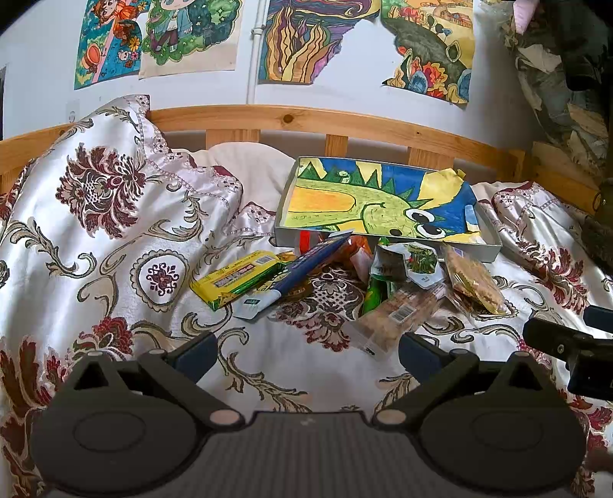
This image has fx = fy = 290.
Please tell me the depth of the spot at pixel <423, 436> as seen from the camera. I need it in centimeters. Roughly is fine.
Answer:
5 centimeters
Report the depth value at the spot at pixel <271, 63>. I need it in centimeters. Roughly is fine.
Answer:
52 centimeters
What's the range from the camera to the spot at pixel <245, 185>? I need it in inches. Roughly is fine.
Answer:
20 inches
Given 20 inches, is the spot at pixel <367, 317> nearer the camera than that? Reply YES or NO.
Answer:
YES
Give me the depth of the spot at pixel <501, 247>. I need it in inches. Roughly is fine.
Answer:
16 inches
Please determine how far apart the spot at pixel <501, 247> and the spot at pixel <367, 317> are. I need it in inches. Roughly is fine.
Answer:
13 inches
